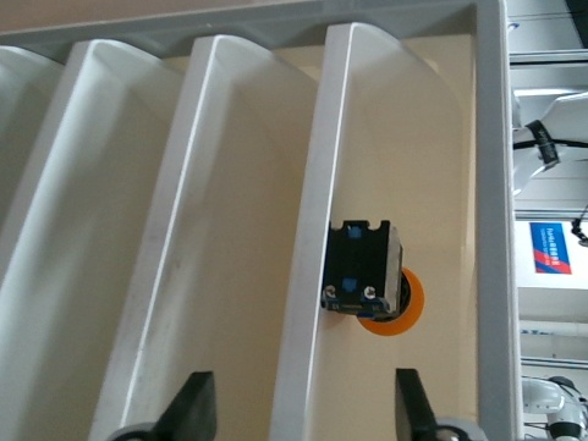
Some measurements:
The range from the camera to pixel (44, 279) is 22 cm.
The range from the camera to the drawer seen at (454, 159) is 24 cm.
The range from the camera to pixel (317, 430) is 17 cm.
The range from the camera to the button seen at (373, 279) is 18 cm.
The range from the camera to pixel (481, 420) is 14 cm.
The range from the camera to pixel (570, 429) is 141 cm.
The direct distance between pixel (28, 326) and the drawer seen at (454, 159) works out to 22 cm.
